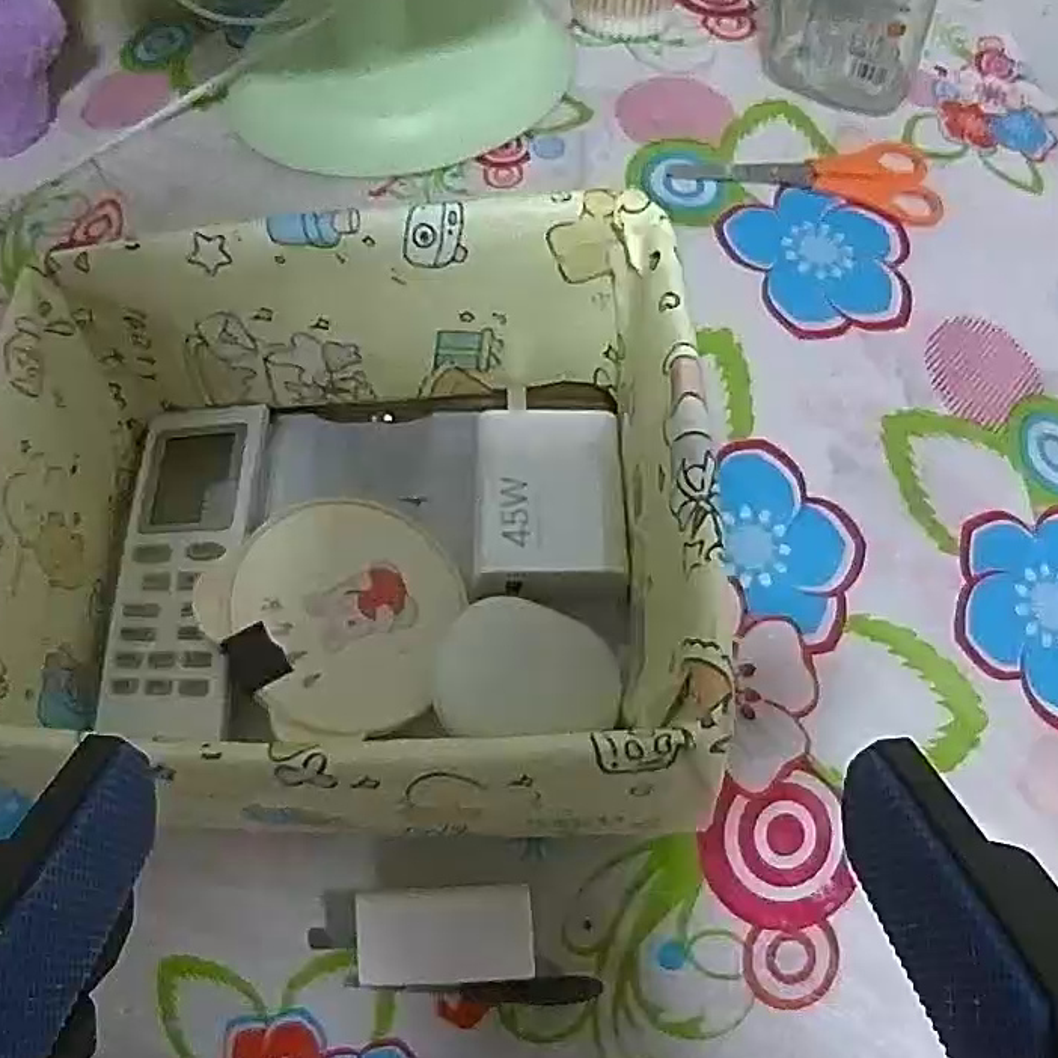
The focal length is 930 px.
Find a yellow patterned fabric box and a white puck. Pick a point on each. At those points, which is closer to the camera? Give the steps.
Yellow patterned fabric box: pixel (354, 795), depth: about 18.6 cm
White puck: pixel (528, 671), depth: about 25.5 cm
Compare the depths: 18.6 < 25.5
Closer: yellow patterned fabric box
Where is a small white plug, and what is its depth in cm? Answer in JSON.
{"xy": [445, 935], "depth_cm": 21.6}
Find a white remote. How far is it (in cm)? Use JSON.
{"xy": [181, 565], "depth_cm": 27.6}
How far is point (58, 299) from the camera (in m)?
0.26
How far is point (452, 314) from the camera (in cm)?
27.4
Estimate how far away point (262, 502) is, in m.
0.29
